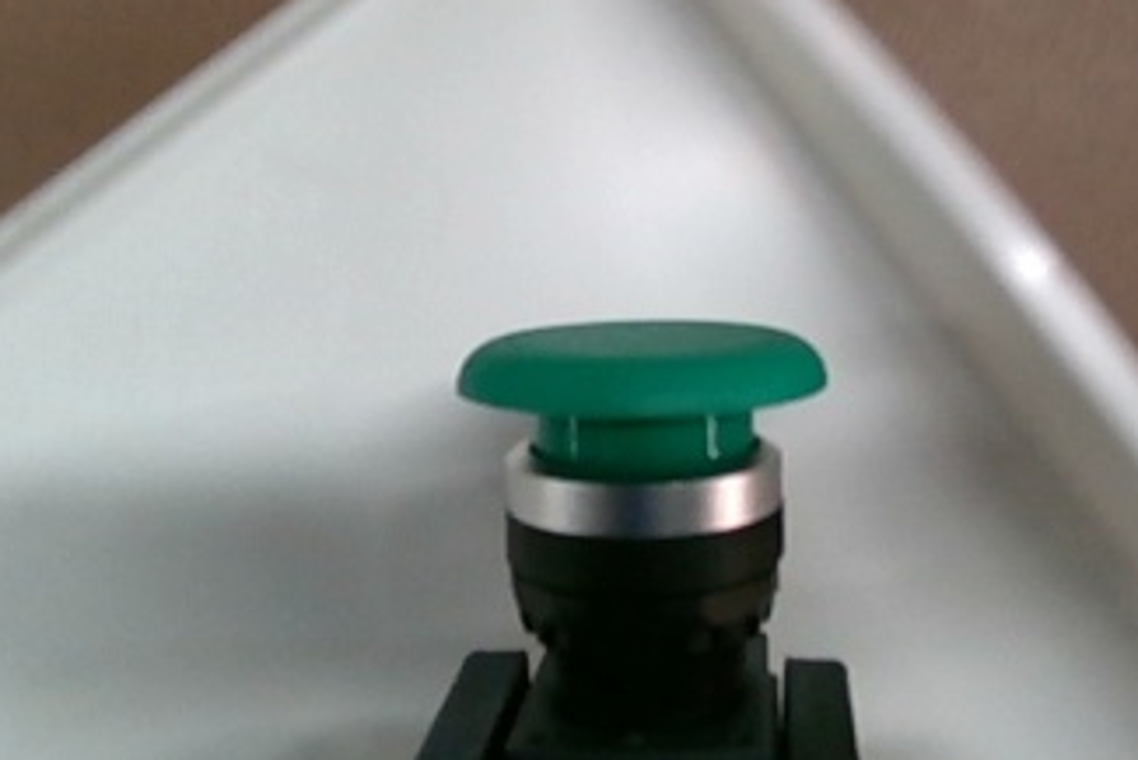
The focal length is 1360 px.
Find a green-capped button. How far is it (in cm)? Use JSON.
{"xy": [639, 401], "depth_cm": 14.5}
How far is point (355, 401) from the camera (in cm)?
21.1
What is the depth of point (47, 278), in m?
0.21
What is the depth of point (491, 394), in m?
0.15
